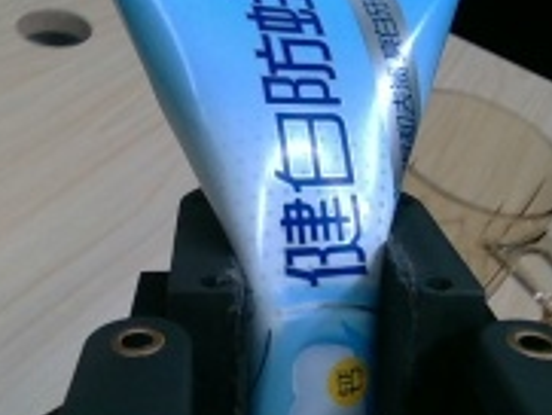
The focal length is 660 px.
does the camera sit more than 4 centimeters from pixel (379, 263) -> yep
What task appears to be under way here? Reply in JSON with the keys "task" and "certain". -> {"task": "gripping or picking up a tube", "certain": false}
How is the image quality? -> The image is low in resolution and a little soft, with bright glare on the shiny surface.
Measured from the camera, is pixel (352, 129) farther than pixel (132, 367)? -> yep
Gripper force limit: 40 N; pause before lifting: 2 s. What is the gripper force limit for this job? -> 40 N
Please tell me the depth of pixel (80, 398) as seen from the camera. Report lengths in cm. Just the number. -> 6.1
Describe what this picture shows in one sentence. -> A light blue and white tube with dark blue Chinese characters sits between two black gripper jaws, above a pale wood-grain surface.
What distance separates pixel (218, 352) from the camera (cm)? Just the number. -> 7.9
